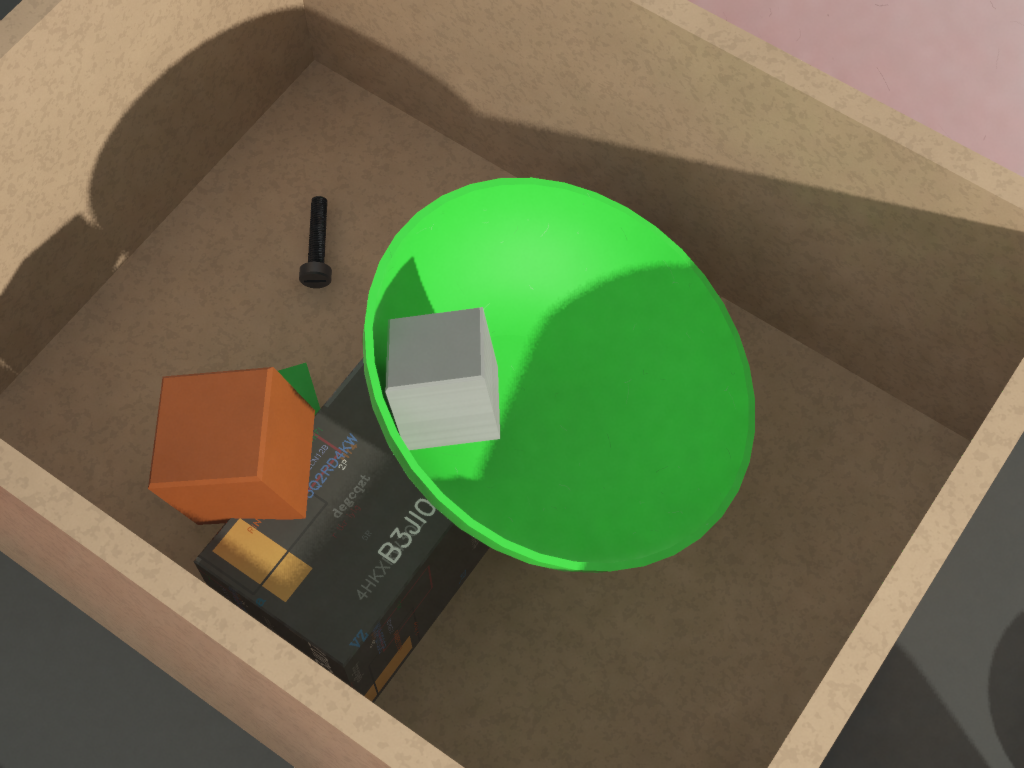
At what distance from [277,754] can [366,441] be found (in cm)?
13.8

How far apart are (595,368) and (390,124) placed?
0.214 metres

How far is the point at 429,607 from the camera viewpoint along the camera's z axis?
25.19 inches

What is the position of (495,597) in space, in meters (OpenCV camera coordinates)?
(-0.007, 0.092, 0.666)

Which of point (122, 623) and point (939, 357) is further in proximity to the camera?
point (939, 357)

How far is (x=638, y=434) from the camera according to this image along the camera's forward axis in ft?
2.037

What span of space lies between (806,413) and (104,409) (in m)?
0.319

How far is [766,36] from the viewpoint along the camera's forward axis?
1382 millimetres

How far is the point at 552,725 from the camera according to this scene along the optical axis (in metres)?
0.641

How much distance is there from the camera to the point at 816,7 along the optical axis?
4.242ft

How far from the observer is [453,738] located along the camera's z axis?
2.097ft

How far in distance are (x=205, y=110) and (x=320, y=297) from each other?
0.103m

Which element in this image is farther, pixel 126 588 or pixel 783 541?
pixel 783 541

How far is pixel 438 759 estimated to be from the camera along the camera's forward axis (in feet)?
1.539

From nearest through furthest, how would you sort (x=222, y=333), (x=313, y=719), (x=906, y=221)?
(x=313, y=719)
(x=906, y=221)
(x=222, y=333)

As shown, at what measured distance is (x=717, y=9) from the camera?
142.4 centimetres

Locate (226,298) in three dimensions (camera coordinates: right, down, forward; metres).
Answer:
(-0.135, -0.040, 0.733)
